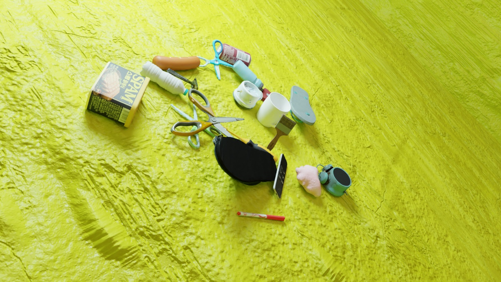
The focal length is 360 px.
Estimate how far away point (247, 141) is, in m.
1.021
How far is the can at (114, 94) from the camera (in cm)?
85.8
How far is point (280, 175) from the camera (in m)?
1.018
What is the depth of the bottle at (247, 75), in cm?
121.8
